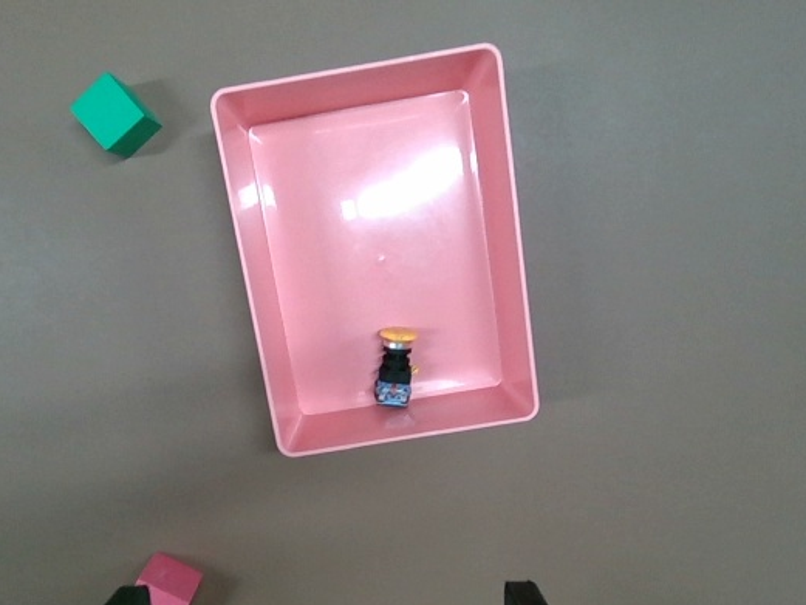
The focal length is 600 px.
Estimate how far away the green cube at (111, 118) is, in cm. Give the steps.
True size ≈ 5.3 cm
Edges: (92, 136), (136, 97)
Apparent size = sqrt((136 - 92)^2 + (136 - 97)^2) = 59 px
Distance = focal length * true size / apparent size = 600 * 5.3 / 59 = 53.9 cm
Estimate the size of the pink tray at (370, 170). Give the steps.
True size ≈ 32.8 cm
Edges: (353, 67), (415, 437)
Apparent size = sqrt((415 - 353)^2 + (437 - 67)^2) = 375 px
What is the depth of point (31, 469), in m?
0.658
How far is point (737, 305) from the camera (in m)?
0.619
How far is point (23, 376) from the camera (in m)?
0.635
